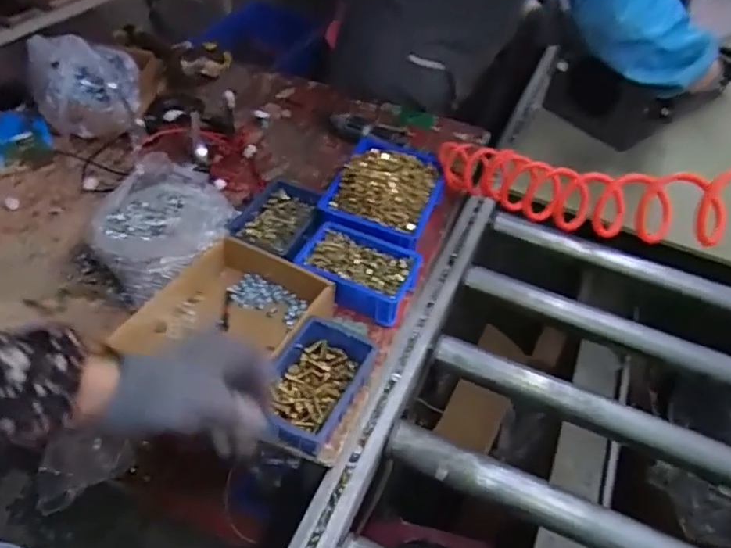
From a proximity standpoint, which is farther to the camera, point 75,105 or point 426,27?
point 426,27

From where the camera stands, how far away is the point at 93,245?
2.403ft

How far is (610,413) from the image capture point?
74.4cm

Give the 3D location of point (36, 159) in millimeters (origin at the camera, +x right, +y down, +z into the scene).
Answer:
(-510, -178, 893)

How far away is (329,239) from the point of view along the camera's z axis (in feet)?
2.590

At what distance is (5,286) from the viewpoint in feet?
2.483

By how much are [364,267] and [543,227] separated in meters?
0.371

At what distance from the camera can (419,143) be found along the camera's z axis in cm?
102.8

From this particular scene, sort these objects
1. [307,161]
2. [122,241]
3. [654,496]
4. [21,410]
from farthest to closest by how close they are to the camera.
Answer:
[654,496] > [307,161] > [122,241] > [21,410]

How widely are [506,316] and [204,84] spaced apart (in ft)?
2.532

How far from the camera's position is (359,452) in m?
0.666

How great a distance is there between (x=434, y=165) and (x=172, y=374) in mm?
579

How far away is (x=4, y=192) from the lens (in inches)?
33.98

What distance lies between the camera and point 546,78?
119.2 centimetres

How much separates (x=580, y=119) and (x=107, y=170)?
855 millimetres

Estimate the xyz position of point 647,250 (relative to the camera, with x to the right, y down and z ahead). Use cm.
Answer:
(45.5, -3.8, 93.6)

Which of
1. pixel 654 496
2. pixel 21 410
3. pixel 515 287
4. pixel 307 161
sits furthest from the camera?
pixel 654 496

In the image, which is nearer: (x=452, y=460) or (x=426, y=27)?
(x=452, y=460)

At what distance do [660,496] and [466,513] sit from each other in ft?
1.215

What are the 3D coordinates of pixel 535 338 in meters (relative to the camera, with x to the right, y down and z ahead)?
(0.360, 0.137, 1.226)

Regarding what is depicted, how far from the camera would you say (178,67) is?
43.56 inches

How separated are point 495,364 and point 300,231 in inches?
12.96

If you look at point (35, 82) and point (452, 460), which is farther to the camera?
point (35, 82)
